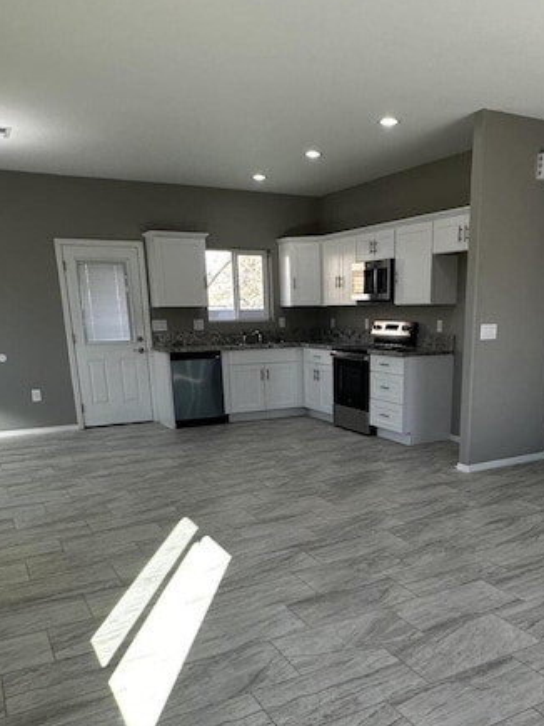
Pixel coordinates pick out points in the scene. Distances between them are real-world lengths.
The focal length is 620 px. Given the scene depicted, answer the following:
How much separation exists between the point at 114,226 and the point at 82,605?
5.45m

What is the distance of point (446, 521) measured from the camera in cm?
395

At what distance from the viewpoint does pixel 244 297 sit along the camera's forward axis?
332 inches

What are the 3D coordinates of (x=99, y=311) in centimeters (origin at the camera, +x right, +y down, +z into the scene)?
(-197, -49, 774)

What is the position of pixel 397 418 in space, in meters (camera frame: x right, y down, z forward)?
(1.28, 0.59, 6.12)

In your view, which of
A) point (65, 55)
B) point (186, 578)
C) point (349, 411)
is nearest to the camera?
point (186, 578)

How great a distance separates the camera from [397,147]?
19.9ft

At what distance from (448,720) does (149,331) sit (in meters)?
6.49

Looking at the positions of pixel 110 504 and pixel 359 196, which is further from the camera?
pixel 359 196

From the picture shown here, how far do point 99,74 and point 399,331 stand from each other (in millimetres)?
3541

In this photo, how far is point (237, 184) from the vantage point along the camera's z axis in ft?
26.3

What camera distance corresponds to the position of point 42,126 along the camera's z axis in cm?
558

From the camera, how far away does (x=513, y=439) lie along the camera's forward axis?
5241mm

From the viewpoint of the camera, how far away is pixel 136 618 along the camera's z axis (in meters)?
2.91

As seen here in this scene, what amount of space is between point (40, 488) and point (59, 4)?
339 centimetres

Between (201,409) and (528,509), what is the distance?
4.36 meters

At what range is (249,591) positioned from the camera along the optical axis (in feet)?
10.2

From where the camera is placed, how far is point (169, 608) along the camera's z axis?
299 centimetres

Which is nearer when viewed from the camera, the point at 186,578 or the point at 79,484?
the point at 186,578

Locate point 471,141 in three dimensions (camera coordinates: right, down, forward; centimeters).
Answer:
(177, -185, 572)

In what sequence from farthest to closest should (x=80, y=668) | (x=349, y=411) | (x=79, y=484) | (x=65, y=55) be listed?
1. (x=349, y=411)
2. (x=79, y=484)
3. (x=65, y=55)
4. (x=80, y=668)

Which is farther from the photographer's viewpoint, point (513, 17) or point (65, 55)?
point (65, 55)

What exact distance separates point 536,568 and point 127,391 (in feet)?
18.9
